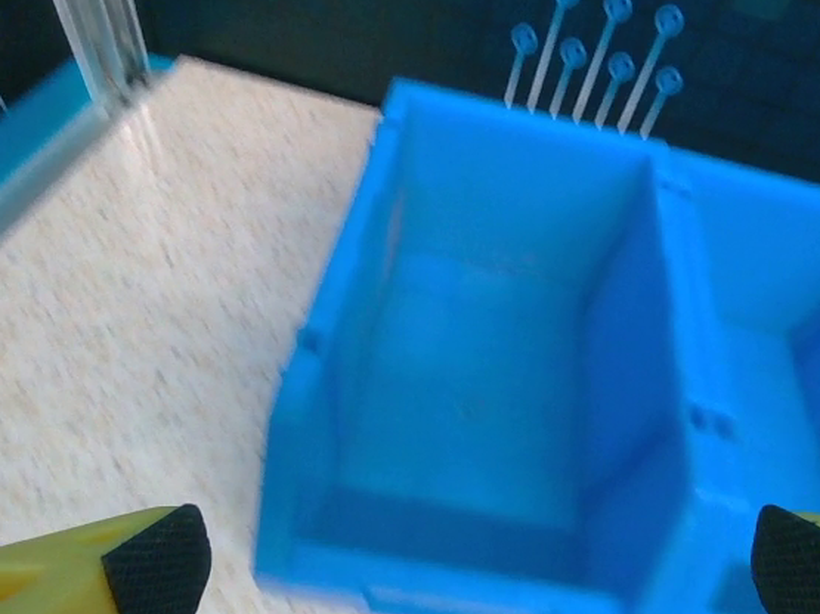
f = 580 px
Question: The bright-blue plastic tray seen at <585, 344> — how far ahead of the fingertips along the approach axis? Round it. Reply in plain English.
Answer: In the pointing direction, the distance still to close between the jaws and the bright-blue plastic tray seen at <585, 344> is 0.25 m.

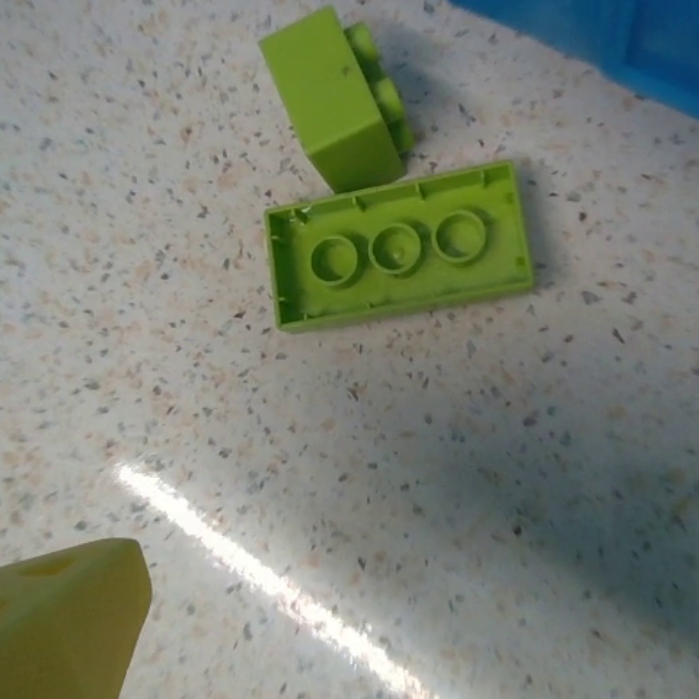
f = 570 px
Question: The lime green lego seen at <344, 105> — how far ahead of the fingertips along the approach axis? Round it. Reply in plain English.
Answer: In the pointing direction, the distance still to close between the jaws and the lime green lego seen at <344, 105> is 0.07 m.

